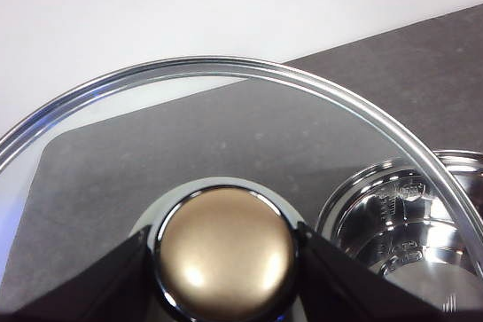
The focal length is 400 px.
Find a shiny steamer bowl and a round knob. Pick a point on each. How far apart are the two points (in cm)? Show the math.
Shiny steamer bowl: pixel (384, 216), depth ≈ 40.3 cm
Round knob: pixel (227, 251), depth ≈ 10.5 cm
Offset in the image plane ≈ 16.3 cm
Depth offset = 40.3 - 10.5 = 29.8 cm
Straight-line distance = √(offset in the image plane² + depth offset²) = √(16.3² + 29.8²) = 34.0 cm
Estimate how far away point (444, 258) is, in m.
0.397
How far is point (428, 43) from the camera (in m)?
0.792
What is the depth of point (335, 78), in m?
0.785
